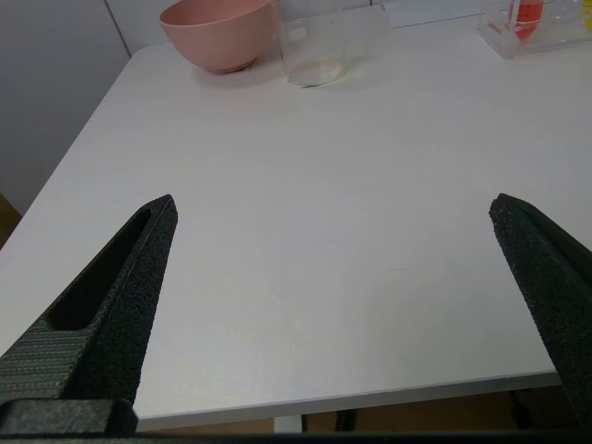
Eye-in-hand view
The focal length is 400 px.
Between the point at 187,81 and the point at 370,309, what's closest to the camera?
The point at 370,309

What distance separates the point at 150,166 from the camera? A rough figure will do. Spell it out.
Thirty-nine centimetres

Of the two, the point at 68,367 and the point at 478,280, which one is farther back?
The point at 478,280

